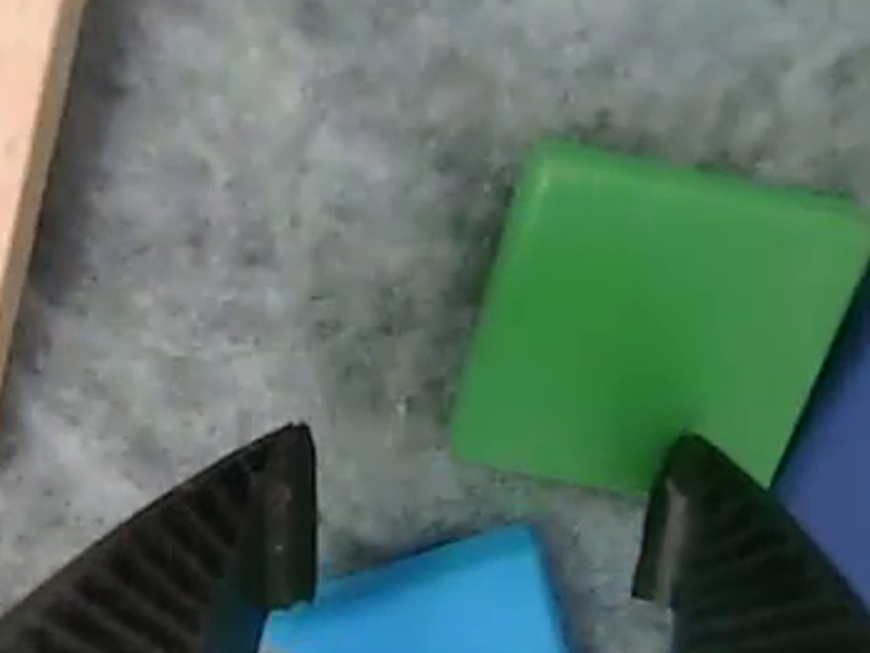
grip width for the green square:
3.4 centimeters
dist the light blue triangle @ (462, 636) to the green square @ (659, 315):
4.6 centimeters
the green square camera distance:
11.3 centimeters
